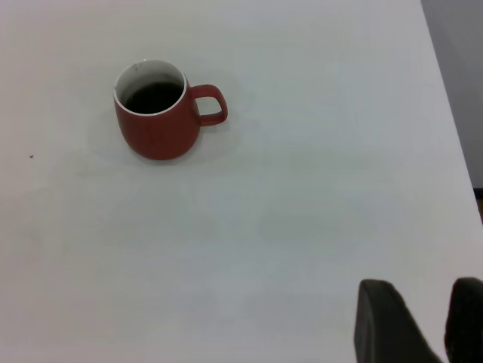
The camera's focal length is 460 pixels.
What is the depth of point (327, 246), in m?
0.522
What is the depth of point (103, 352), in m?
0.463
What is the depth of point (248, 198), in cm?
55.2
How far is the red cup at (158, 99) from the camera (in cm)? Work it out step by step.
True size: about 11.3 cm
Edges: (132, 66), (194, 142)
Size in pixels = sqrt((194 - 132)^2 + (142 - 66)^2) = 98 px
Depth = focal length * true size / size in pixels = 460 * 11.3 / 98 = 53.0 cm
